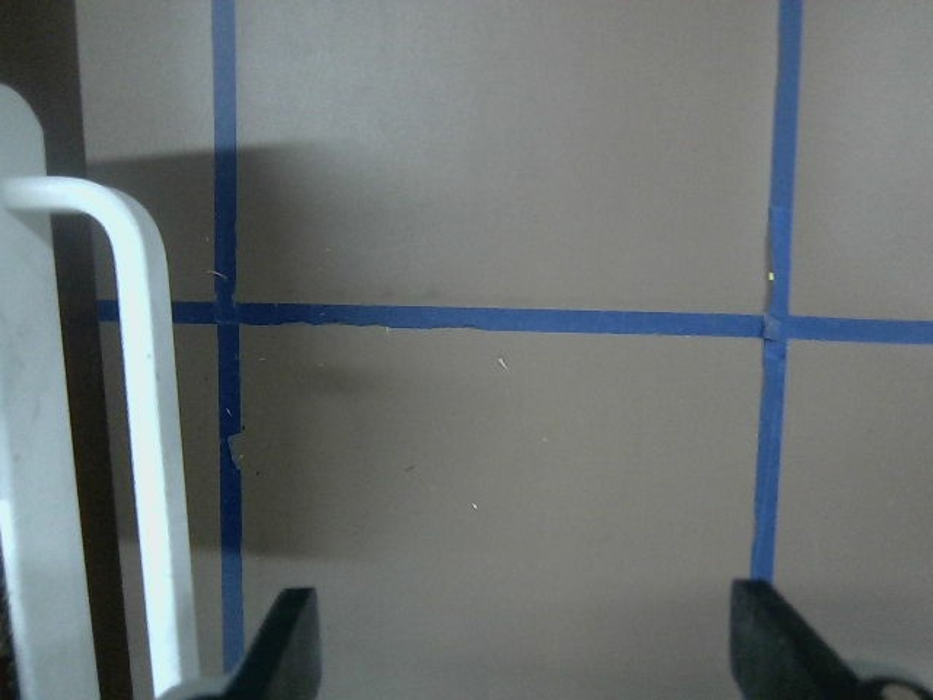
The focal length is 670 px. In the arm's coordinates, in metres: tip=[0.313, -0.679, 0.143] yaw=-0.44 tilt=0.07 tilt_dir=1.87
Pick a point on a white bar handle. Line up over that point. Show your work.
White bar handle: pixel (131, 229)
Going straight down, the gripper lands at: (513, 469)
Error right in the image: about -0.092 m
Error up in the image: about 0.089 m
Image right, in the arm's axes = (cos(yaw), sin(yaw)) = (cos(-0.44), sin(-0.44)) = (0.905, -0.426)
Image up, in the arm's axes = (-sin(yaw), cos(yaw)) = (0.426, 0.905)
Move = error right * image right + error up * image up = -0.092 * (0.905, -0.426) + 0.089 * (0.426, 0.905) = (-0.045, 0.120) m
New position = tip + move = (0.313, -0.679) + (-0.045, 0.120) = (0.268, -0.559) m
Length of the move = sqrt((-0.045)^2 + 0.120^2) = 0.128 m
Lined up already (within 0.02 m)? 0.128 >= 0.02, so no
